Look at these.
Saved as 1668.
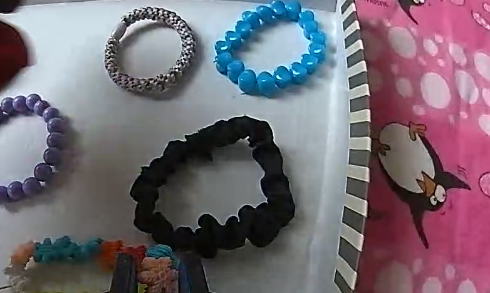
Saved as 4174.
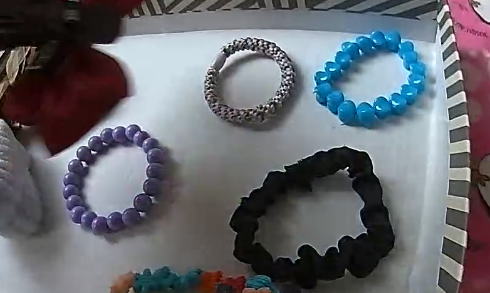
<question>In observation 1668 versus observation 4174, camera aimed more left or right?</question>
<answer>right</answer>
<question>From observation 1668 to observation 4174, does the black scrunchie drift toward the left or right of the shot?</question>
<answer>right</answer>
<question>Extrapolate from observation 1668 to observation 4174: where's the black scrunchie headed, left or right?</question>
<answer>right</answer>
